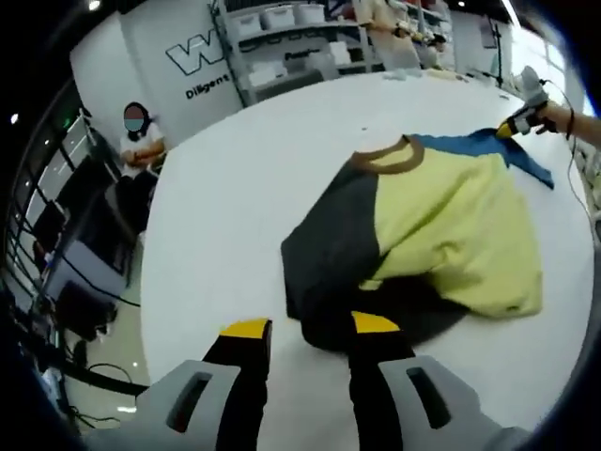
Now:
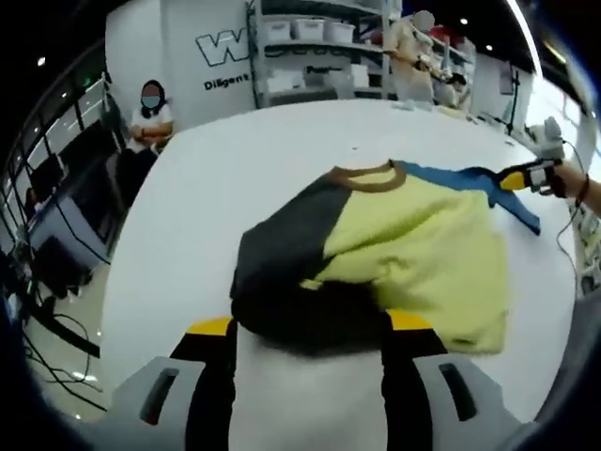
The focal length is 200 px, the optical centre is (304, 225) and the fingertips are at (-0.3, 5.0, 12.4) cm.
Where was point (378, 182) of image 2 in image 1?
[400, 161]
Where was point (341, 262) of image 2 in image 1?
[396, 255]
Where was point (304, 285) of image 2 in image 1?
[365, 287]
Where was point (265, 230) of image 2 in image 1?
[306, 235]
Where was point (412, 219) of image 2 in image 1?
[445, 195]
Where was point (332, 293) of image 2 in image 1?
[390, 289]
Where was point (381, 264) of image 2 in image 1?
[436, 250]
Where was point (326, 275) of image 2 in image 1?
[384, 272]
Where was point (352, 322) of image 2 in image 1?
[416, 313]
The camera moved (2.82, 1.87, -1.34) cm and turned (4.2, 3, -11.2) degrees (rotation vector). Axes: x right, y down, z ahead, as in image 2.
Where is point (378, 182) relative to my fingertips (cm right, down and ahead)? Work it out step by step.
Match in image 1: (400, 161)
Lens distortion: too large to triangulate
Depth ~ 28.2 cm
Right of the camera ~ 11.1 cm
Down from the camera ~ -6.4 cm
From the fingertips = (right, down, depth) - fingertips = (11.1, -6.4, 28.2) - (-0.3, 5.0, 12.4) = (11.4, -11.4, 15.8) cm
Between the fingers? no
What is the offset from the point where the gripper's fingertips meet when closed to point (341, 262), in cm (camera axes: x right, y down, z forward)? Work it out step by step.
Match in image 1: (396, 255)
Lens distortion: too large to triangulate
Depth ~ 15.9 cm
Right of the camera = (x - centre x) * depth / focal length = (341 - 304) * 15.9 / 200 = 2.9 cm
Down from the camera = (y - centre y) * depth / focal length = (262 - 225) * 15.9 / 200 = 2.9 cm
From the fingertips = (right, down, depth) - fingertips = (2.9, 2.9, 15.9) - (-0.3, 5.0, 12.4) = (3.2, -2.1, 3.5) cm
Between the fingers? no
